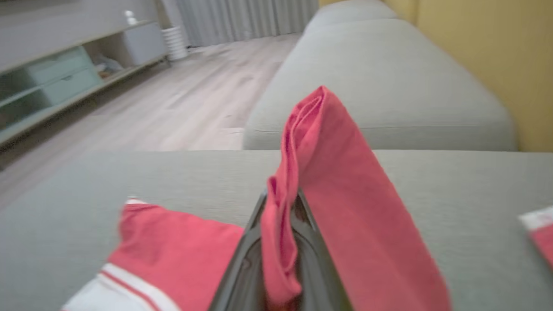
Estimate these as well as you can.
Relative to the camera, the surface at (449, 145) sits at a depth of 418 millimeters.
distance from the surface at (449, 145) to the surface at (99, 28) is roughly 3012 millimeters
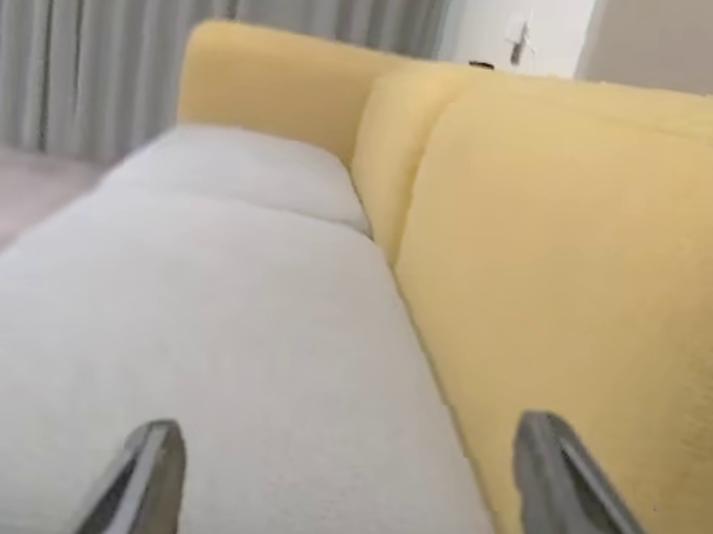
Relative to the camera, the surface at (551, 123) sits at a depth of 888 millimeters.
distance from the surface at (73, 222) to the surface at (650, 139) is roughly 806 millimeters
